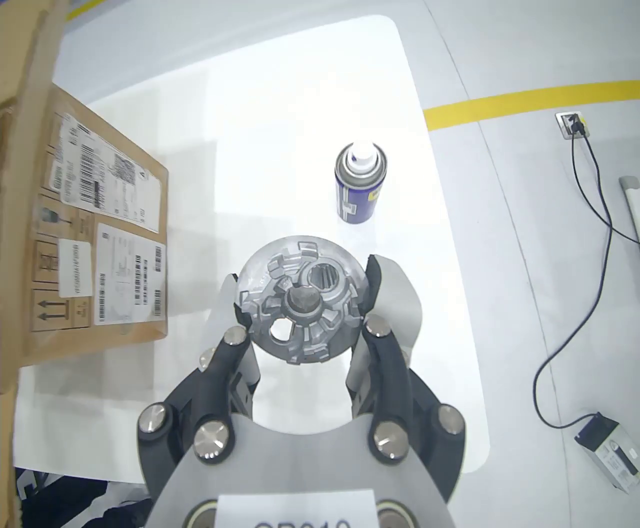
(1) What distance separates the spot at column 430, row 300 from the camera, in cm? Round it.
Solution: 27 cm from the camera.
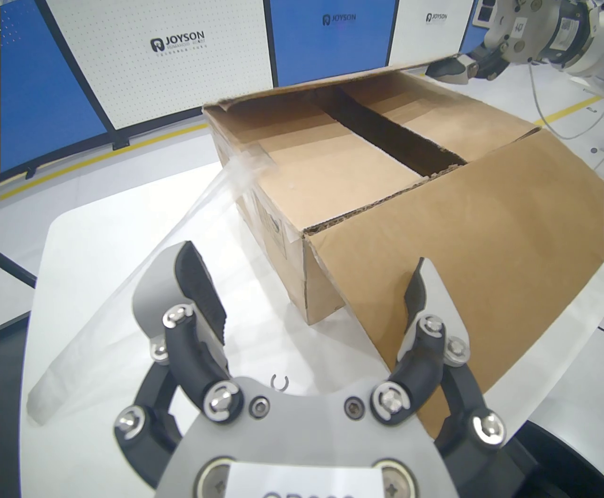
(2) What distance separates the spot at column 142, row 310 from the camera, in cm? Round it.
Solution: 8 cm from the camera.
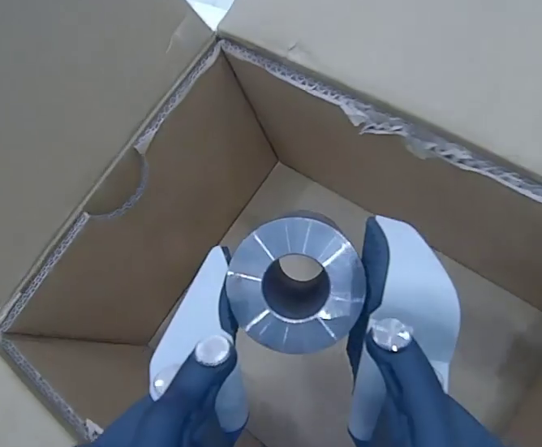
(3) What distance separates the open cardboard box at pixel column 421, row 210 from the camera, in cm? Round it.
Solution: 28 cm from the camera.
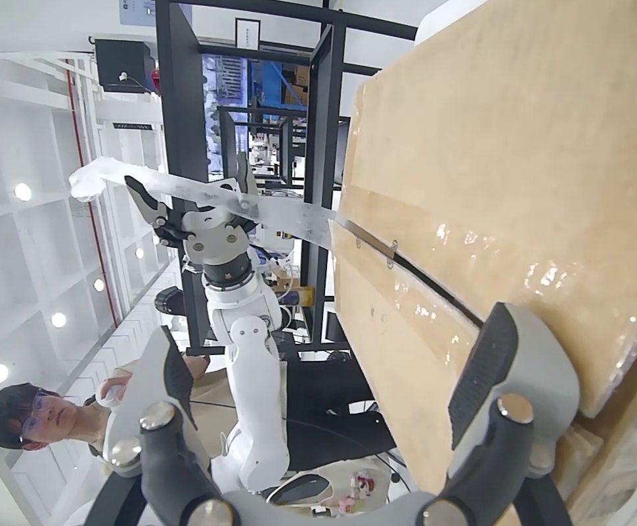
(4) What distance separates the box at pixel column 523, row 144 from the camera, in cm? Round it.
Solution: 10 cm from the camera.
